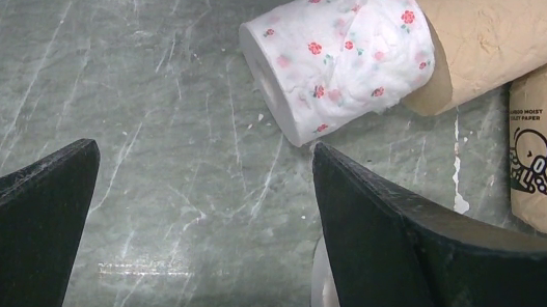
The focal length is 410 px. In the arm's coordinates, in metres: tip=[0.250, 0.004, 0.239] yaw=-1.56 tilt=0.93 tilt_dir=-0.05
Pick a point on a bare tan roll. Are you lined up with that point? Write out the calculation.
Bare tan roll: at (487, 21)
Spot straight below the gripper: (207, 136)
Gap right in the image ≈ 0.199 m
Gap up in the image ≈ 0.084 m
Image right, in the arm's axes = (cos(yaw), sin(yaw)) = (cos(-1.56), sin(-1.56)) = (0.011, -1.000)
Image up, in the arm's axes = (-sin(yaw), cos(yaw)) = (1.000, 0.011)
Move = gap right · image right + gap up · image up = 0.199 · (0.011, -1.000) + 0.084 · (1.000, 0.011) = (0.086, -0.198) m
New position = tip + move = (0.250, 0.004) + (0.086, -0.198) = (0.336, -0.194) m
Distance to move = √(0.086² + (-0.198)²) = 0.216 m
Lined up (within 0.02 m)? 0.216 ≥ 0.02, so no
